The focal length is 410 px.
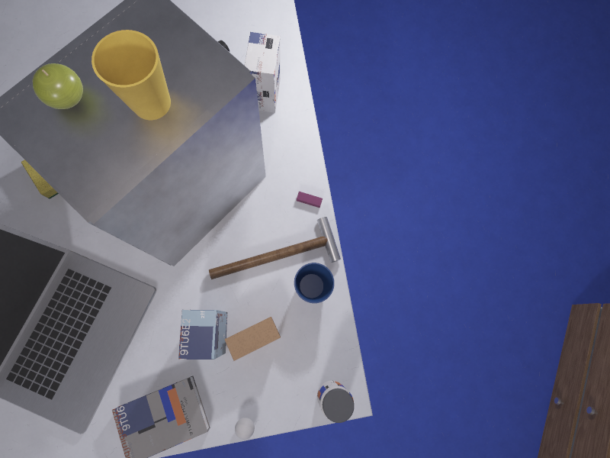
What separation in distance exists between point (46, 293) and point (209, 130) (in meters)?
0.620

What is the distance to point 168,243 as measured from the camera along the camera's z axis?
2.752 ft

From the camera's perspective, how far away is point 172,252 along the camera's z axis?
90.1 cm

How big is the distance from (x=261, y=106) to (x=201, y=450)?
4.317ft

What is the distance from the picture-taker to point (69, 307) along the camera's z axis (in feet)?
3.075

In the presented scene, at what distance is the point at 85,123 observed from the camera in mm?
594

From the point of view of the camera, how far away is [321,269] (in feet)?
3.079

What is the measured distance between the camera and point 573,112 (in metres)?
2.010

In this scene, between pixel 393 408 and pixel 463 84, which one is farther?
pixel 463 84

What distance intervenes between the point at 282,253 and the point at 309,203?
145mm

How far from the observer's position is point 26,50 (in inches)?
42.76

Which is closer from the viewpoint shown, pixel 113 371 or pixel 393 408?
pixel 113 371

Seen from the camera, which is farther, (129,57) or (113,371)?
(113,371)

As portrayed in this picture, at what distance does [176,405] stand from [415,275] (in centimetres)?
119.2

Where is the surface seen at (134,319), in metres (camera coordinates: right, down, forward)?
(-0.390, 0.207, 0.939)

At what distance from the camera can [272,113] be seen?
3.562ft

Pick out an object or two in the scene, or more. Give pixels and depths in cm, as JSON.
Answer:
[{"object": "laptop", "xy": [62, 327], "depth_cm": 92.7}, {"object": "block", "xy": [309, 199], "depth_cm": 102.1}, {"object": "cup", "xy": [132, 66], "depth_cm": 56.5}, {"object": "ball", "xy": [244, 428], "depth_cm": 87.3}]

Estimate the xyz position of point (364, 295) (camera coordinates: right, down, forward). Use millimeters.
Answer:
(252, 285, 1754)
